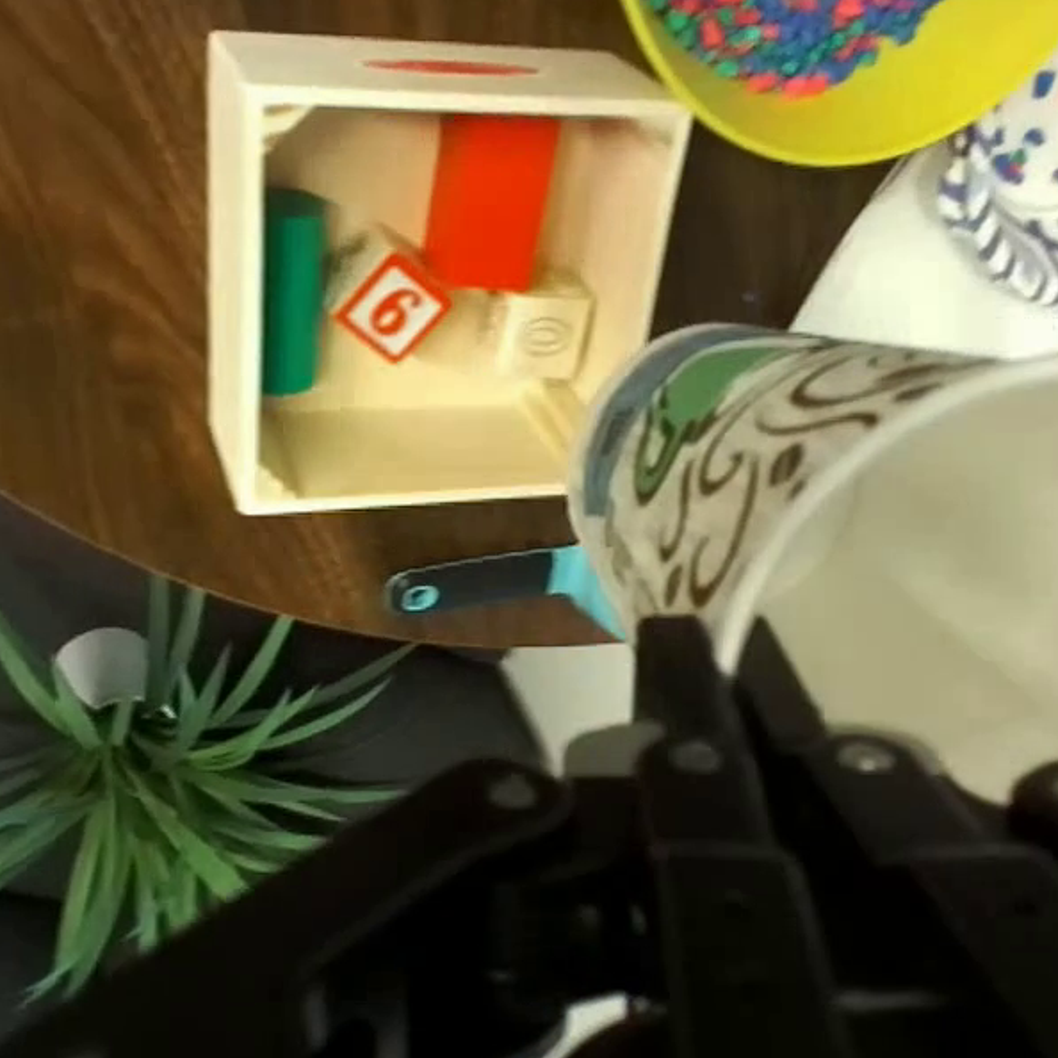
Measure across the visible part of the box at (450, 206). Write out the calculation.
Actual span ≈ 14.0 cm
Opposite edges: (450, 45), (450, 501)
Span in pixels = 501 − 45 = 456 px
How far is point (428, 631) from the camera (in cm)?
54.0
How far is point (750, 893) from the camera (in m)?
0.098
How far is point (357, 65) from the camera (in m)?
0.376
